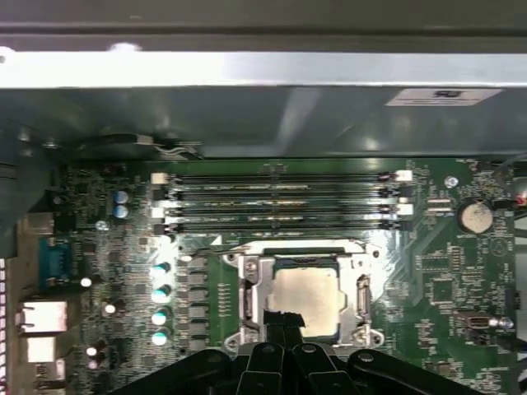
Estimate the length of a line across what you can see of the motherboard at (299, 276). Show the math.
Physical span ≈ 30.7 cm
Opposite edges: (39, 276), (514, 276)
Span in pixels = 514 - 39 = 475 px
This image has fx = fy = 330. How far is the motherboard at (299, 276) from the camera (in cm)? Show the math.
Depth = focal length * physical span / span in pixels = 330 * 30.7 / 475 = 21.3 cm
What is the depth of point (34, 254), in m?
0.191
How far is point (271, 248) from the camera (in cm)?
21.2
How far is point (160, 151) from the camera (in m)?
0.195
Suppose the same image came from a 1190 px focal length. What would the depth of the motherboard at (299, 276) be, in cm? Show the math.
Depth = focal length * physical span / span in pixels = 1190 * 30.7 / 475 = 76.9 cm
